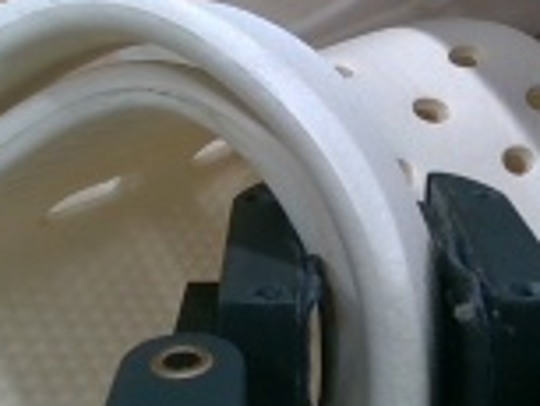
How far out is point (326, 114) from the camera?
0.301ft

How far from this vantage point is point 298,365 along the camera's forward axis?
0.079 meters

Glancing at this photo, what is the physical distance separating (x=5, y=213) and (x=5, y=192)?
0.063 ft

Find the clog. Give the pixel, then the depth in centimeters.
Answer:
(86, 132), 12.8 centimeters

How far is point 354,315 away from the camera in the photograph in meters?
0.089

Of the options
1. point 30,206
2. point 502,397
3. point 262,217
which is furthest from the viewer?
point 30,206

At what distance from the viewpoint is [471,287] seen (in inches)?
3.20

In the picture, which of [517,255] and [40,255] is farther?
[40,255]

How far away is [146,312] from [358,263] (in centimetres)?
9.9

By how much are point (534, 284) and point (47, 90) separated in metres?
0.080

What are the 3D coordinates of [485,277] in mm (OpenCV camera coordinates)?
(23, 8, 80)

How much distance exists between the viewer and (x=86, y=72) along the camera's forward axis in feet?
0.386

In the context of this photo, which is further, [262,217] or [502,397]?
[262,217]

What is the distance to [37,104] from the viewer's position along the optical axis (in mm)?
122

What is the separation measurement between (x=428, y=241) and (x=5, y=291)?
0.115 metres

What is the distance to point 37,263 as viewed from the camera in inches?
6.96

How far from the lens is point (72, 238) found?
0.176 metres

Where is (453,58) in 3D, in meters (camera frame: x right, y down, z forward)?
(0.047, -0.037, 0.193)
